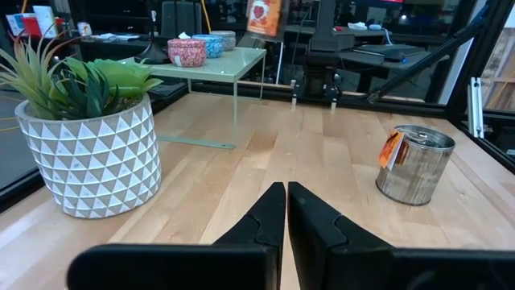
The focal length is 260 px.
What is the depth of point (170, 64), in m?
0.450
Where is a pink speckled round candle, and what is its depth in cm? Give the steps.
Pixel: (187, 49)
Edge pixels: (168, 52), (205, 52)
Size in the image = 205 - 168 = 37 px
Real size ≈ 6.1 cm
Distance from the camera = focal length * real size / size in the image = 260 * 6.1 / 37 = 42.9 cm
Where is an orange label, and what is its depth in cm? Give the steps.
Pixel: (258, 18)
Edge pixels: (249, 14), (279, 18)
Size in the image = sqrt((279 - 249)^2 + (18 - 14)^2) = 30 px
Real size ≈ 6.0 cm
Distance from the camera = focal length * real size / size in the image = 260 * 6.0 / 30 = 52.0 cm
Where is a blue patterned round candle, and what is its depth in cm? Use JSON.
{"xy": [213, 40], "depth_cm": 51.2}
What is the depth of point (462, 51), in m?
0.669
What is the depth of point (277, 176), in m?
0.399
